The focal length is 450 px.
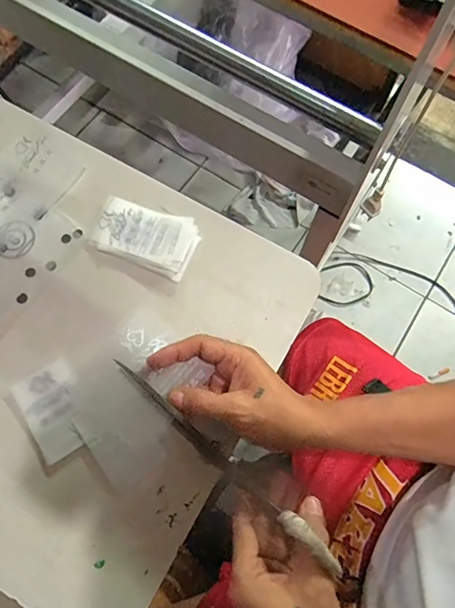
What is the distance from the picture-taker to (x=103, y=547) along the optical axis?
1.291 ft

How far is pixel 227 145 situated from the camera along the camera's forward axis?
2.107 feet

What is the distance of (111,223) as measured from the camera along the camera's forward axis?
1.580 ft

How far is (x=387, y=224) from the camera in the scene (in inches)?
52.70

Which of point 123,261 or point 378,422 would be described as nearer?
point 378,422

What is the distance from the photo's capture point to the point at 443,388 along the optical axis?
0.385 meters

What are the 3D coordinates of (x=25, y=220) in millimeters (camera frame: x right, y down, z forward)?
(-218, -90, 485)

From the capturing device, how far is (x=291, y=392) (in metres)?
0.379

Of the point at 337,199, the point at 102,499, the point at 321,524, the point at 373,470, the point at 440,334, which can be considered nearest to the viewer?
the point at 321,524

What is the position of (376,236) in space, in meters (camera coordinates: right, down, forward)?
(0.434, -0.196, 1.314)

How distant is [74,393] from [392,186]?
47.86 inches

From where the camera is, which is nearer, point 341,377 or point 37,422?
point 37,422

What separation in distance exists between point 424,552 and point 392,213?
116.0cm

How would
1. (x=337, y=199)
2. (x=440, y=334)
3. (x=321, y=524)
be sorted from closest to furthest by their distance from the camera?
(x=321, y=524)
(x=337, y=199)
(x=440, y=334)

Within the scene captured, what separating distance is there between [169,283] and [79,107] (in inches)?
47.44

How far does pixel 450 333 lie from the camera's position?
125.3cm

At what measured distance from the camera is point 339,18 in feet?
1.781

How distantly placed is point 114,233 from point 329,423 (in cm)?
28.7

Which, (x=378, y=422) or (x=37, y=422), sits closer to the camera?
(x=378, y=422)

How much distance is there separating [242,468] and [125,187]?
0.322 meters

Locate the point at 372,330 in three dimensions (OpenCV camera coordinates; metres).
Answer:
(0.409, 0.074, 1.270)

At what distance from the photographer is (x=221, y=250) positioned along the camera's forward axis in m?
0.482

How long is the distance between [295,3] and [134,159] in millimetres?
916
